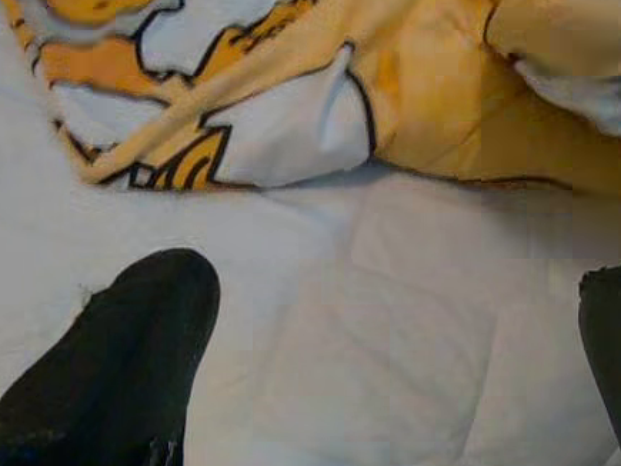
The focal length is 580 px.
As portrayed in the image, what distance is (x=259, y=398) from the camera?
0.967ft

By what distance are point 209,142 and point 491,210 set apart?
18.3 centimetres

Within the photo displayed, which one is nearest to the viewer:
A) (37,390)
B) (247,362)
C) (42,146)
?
(37,390)

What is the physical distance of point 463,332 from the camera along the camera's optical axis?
0.319 meters

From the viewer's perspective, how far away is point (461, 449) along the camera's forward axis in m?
0.296

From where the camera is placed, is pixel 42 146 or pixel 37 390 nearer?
pixel 37 390

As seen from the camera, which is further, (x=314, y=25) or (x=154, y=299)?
(x=314, y=25)

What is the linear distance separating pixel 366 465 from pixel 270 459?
1.85 inches

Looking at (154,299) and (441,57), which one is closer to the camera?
(154,299)

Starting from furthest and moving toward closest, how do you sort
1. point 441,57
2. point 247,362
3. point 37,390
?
point 441,57 > point 247,362 > point 37,390

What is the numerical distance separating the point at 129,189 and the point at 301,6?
20.7cm

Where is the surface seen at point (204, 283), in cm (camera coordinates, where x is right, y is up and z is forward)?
(-1.7, -0.8, 9.6)

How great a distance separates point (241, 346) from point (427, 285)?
10.9cm

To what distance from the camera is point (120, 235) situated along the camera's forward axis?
0.356 meters

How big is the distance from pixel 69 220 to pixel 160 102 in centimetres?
10.7

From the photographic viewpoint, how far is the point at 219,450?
0.281m

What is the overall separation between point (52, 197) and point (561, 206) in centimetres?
32.1

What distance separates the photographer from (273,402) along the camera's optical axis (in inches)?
11.56

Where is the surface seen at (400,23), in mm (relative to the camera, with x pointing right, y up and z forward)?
(59, 136, 379)

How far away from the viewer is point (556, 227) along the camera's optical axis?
354mm

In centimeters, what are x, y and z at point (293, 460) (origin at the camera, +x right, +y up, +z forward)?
(-0.8, -11.0, 28.0)

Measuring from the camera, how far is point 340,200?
36.5 cm

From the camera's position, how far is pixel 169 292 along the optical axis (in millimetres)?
84
